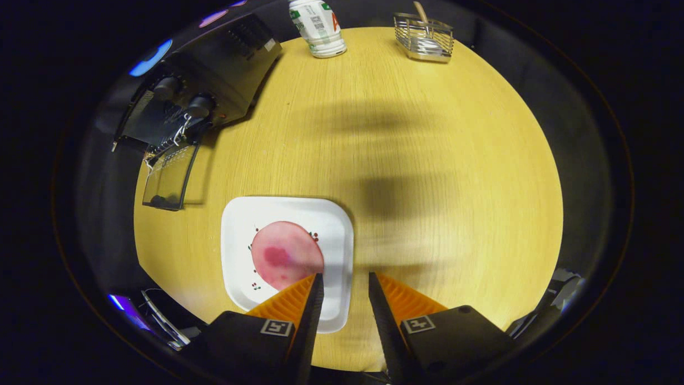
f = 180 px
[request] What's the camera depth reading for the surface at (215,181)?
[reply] ~22.4 centimetres
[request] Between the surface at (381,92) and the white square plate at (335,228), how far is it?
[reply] ~18.7 centimetres
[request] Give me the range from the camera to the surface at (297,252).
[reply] ~16.6 centimetres
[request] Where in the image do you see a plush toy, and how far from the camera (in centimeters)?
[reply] Not in the image
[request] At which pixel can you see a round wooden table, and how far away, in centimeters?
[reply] (430,161), 15.9 centimetres
